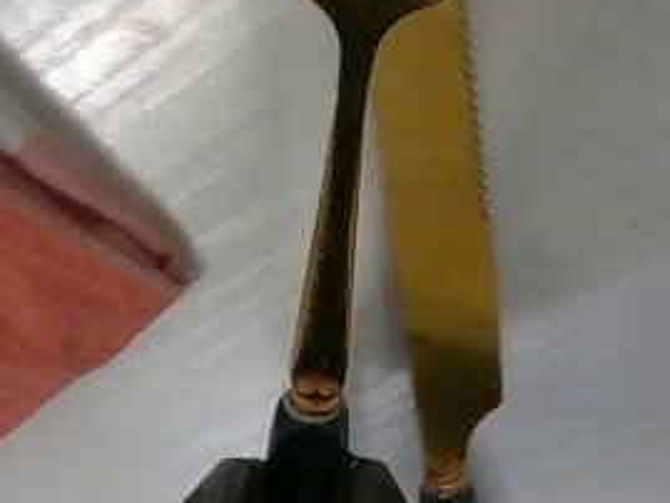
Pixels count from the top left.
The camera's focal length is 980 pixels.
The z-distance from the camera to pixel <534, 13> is 14 centimetres.
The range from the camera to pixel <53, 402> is 17 centimetres.
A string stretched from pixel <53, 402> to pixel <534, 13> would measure 10 centimetres.
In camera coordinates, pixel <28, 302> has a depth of 15 centimetres.
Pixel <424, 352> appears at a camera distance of 16 centimetres.
